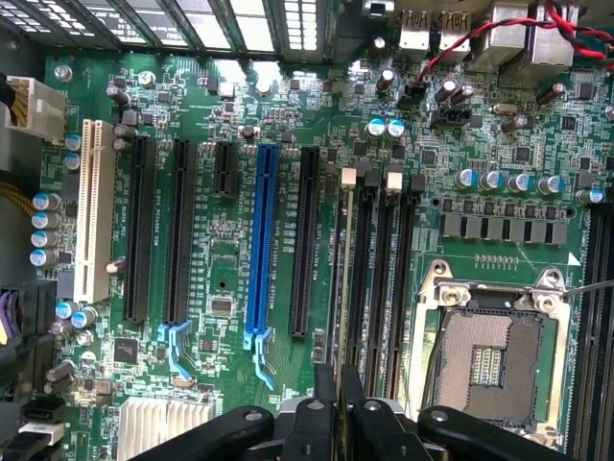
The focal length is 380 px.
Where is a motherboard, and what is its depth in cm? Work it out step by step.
Pixel: (270, 220)
Endpoints: (33, 254), (584, 271)
Apparent span = sqrt((584 - 33)^2 + (271 - 254)^2) = 551 px
Physical span ≈ 27.1 cm
Depth = focal length * physical span / apparent span = 380 * 27.1 / 551 = 18.7 cm
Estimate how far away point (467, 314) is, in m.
0.186
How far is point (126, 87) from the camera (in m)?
0.187
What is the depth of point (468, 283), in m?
0.185
